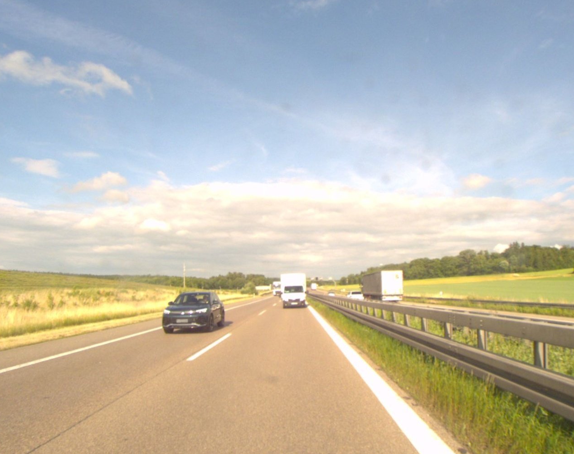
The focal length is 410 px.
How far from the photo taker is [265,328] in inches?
708

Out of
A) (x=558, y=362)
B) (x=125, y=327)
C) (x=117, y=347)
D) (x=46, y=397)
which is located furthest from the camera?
(x=125, y=327)

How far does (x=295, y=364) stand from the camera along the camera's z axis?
876cm

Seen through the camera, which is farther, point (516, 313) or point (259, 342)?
point (516, 313)

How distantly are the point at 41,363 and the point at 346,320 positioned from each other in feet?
36.9

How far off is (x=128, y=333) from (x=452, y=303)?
33.4 m

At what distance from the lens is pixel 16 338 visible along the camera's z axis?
17541 millimetres

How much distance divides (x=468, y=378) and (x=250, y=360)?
5945mm

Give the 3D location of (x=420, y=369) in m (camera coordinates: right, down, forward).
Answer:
(2.29, 2.43, 6.71)

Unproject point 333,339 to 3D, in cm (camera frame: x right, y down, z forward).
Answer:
(159, 374, 1334)

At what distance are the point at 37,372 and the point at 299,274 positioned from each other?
3030cm

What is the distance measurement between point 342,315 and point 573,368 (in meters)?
16.1

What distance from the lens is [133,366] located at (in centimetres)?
930

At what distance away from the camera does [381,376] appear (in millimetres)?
7472

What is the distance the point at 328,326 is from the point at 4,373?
1217 centimetres

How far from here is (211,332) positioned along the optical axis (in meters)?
15.7

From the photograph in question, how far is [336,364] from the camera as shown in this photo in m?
8.68

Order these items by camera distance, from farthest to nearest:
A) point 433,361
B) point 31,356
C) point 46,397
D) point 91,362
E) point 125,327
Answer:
1. point 125,327
2. point 31,356
3. point 91,362
4. point 46,397
5. point 433,361

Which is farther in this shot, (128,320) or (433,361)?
(128,320)

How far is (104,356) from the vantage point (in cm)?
1099

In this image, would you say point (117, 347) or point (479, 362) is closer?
point (479, 362)

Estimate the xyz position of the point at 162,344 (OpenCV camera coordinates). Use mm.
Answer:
(-4105, 3872, 13264)

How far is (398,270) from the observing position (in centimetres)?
4704
